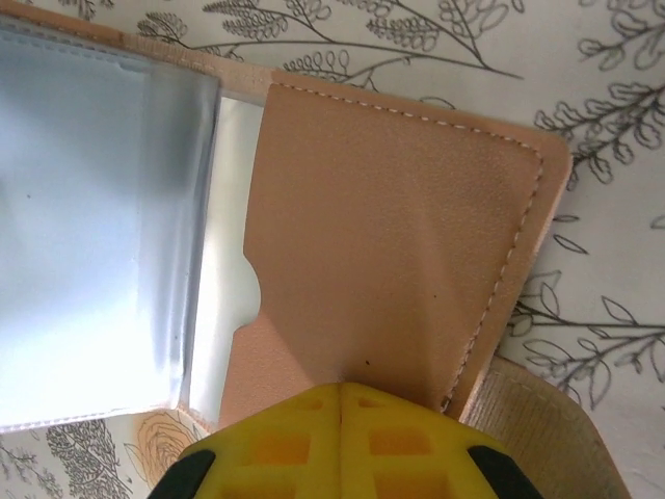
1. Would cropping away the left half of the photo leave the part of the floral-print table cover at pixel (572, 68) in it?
yes
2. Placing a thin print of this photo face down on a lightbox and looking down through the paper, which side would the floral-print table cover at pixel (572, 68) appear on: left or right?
left
